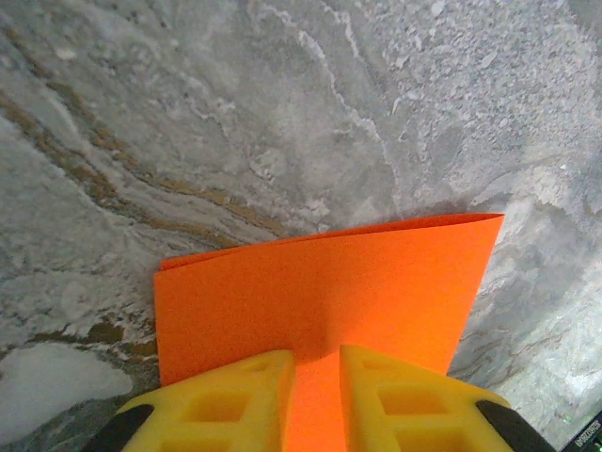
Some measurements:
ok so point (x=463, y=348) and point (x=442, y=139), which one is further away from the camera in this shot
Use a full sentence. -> Depth comparison of point (x=463, y=348) and point (x=442, y=139): the farther is point (x=463, y=348).
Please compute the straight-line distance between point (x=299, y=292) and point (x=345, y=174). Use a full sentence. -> As the crow flies, point (x=299, y=292) to point (x=345, y=174) is 28 millimeters.
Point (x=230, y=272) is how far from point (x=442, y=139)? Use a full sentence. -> The distance from point (x=442, y=139) to point (x=230, y=272) is 61 millimeters.
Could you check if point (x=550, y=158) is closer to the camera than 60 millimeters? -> No.
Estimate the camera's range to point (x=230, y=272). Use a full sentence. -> The camera sees point (x=230, y=272) at a depth of 72 millimeters.
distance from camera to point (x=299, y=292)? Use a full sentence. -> The camera is separated from point (x=299, y=292) by 83 millimeters.
